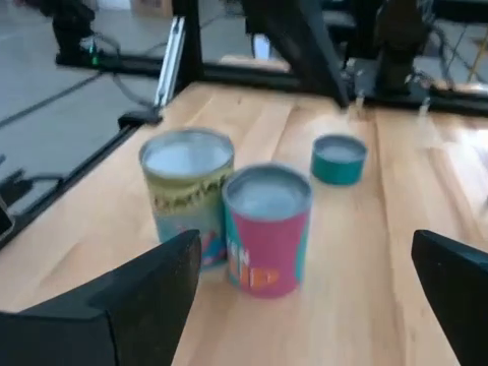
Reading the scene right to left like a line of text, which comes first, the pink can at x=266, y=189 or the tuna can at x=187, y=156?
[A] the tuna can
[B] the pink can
[B] the pink can
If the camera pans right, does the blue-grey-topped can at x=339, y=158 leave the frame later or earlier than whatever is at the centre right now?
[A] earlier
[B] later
[B] later
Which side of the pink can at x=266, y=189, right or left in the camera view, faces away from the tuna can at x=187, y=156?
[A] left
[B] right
[B] right
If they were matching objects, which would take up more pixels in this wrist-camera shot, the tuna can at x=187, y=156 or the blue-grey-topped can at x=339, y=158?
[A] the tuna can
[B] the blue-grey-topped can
[A] the tuna can
